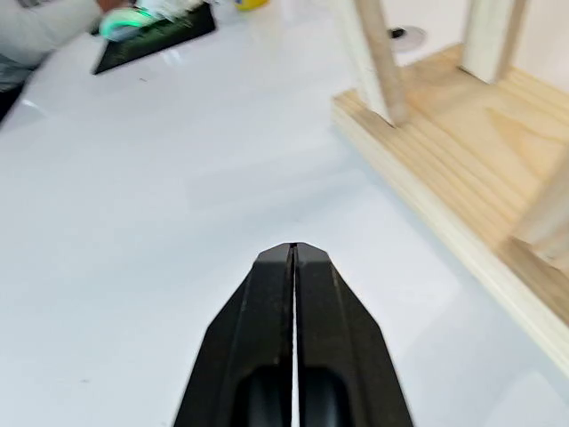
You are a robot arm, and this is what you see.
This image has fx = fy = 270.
> the surface at (324, 302) or the surface at (526, 297) nearer to camera
Tell me briefly.
Should be the surface at (324, 302).
> Find the depth of the surface at (483, 316). Tell me briefly.
Looks like 14.3 cm.
> ok so the surface at (483, 315) and the surface at (332, 138), which one is further away from the camera in this shot
Answer in a sentence.
The farther one is the surface at (332, 138).
